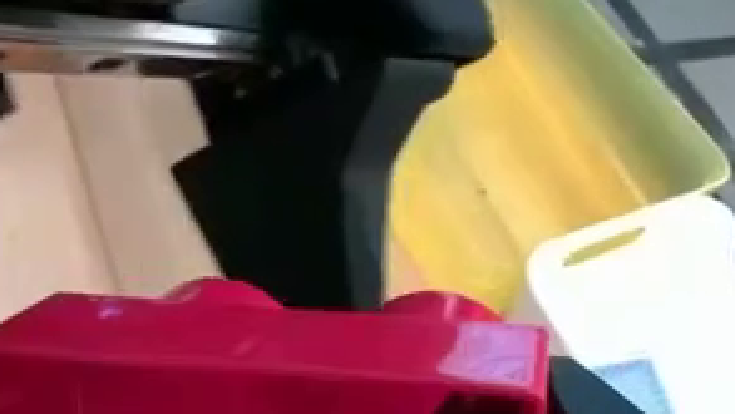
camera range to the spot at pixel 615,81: 21 inches
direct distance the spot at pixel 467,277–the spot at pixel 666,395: 5 inches
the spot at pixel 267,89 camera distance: 6 inches
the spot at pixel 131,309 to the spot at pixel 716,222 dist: 15 inches
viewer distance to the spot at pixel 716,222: 16 inches
